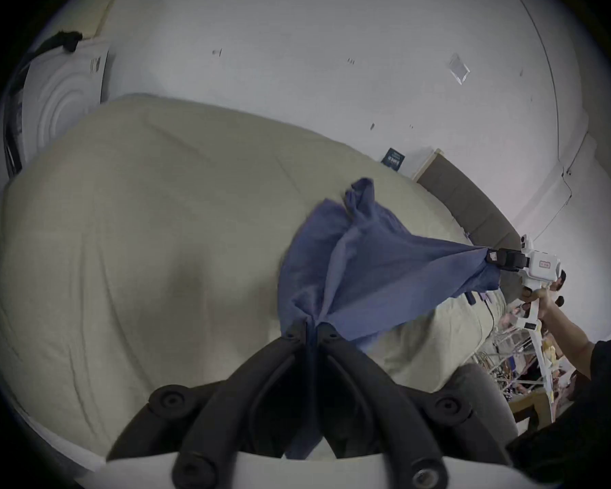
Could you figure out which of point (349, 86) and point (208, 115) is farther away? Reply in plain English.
Of the two, point (349, 86) and point (208, 115), the farther is point (349, 86).
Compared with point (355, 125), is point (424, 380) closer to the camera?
Yes.
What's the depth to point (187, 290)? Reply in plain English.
The z-distance from the camera to point (187, 290) is 19 centimeters.
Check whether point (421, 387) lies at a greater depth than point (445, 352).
No.
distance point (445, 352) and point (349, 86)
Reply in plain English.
From point (445, 352) to point (349, 86) it is 120 centimeters.
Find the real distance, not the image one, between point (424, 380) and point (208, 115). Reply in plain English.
Between point (424, 380) and point (208, 115), the distance is 94 centimeters.
